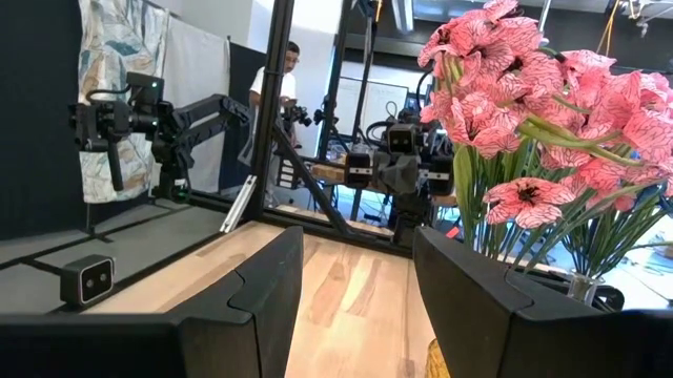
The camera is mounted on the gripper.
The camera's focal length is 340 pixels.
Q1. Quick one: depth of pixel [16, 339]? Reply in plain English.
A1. It's about 32 mm away.

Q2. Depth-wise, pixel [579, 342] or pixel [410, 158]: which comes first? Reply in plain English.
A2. Pixel [579, 342] is closest.

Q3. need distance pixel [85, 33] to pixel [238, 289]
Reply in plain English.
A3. About 3140 mm.

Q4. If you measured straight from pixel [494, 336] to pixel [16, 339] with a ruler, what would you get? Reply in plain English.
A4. About 71 mm, straight-line.

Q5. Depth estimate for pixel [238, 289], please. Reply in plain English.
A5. The camera is 65 mm from pixel [238, 289].

